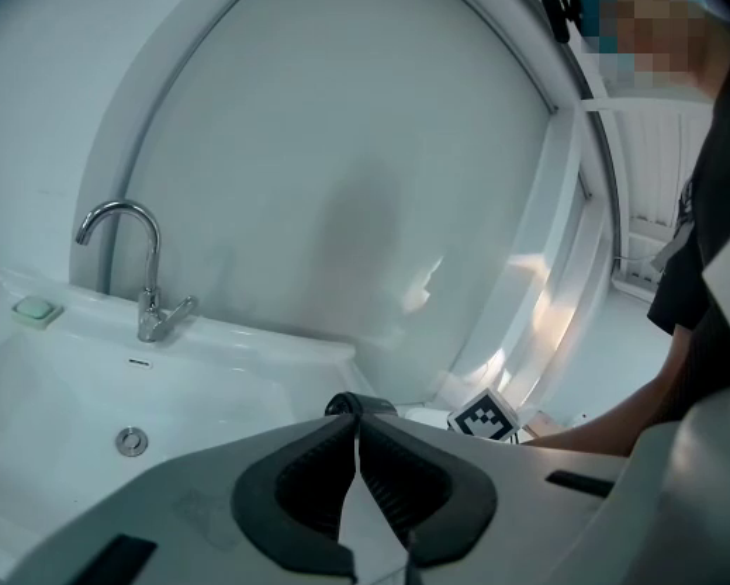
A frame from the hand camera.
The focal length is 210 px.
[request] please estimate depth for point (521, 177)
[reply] approximately 92.5 cm
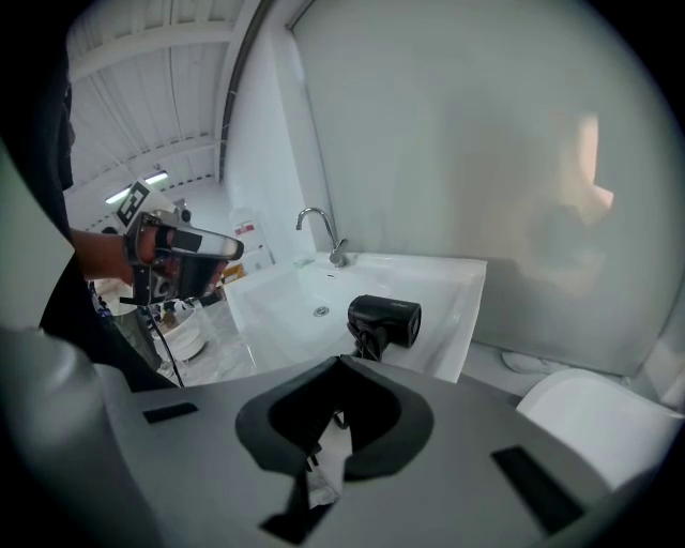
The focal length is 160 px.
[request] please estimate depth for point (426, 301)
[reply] approximately 36.3 cm
